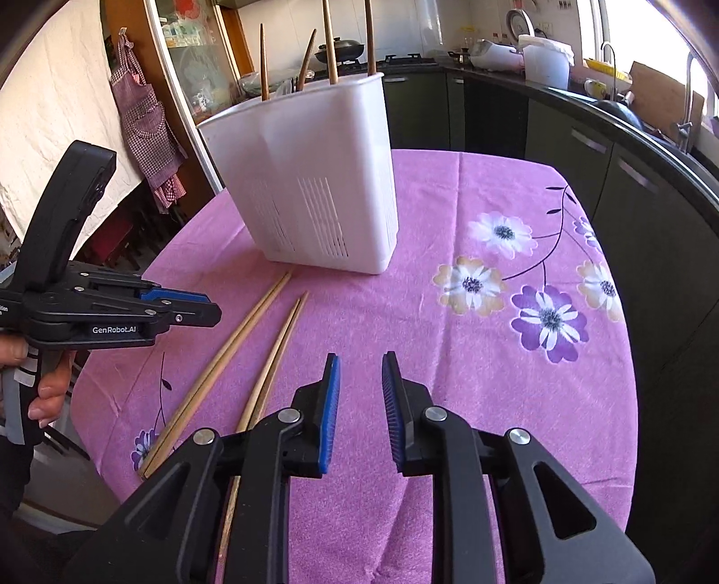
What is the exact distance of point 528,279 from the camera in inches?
8.07

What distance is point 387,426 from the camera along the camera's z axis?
0.156 meters

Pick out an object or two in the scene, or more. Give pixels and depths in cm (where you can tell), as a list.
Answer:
- holder (310, 180): 17.7 cm
- pink floral cloth (494, 279): 21.3 cm
- apron (144, 121)

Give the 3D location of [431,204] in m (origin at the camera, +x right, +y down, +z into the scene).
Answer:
(0.085, -0.105, 0.297)

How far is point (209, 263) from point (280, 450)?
299mm

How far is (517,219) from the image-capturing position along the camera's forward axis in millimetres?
257

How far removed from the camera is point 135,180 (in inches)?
35.99

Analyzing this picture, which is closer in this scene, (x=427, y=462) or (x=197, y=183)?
(x=427, y=462)

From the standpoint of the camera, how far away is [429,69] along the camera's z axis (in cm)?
117.2

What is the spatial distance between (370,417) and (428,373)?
0.048 metres

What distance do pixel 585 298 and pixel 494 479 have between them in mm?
205

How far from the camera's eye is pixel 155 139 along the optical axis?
862mm

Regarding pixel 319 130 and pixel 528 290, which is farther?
pixel 528 290

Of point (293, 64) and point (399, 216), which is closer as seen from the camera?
point (399, 216)

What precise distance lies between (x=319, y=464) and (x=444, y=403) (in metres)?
0.115

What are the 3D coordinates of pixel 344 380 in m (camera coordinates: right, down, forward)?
(-0.008, 0.057, 0.182)

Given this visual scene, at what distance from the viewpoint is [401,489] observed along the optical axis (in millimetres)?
128

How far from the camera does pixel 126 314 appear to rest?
0.340 feet
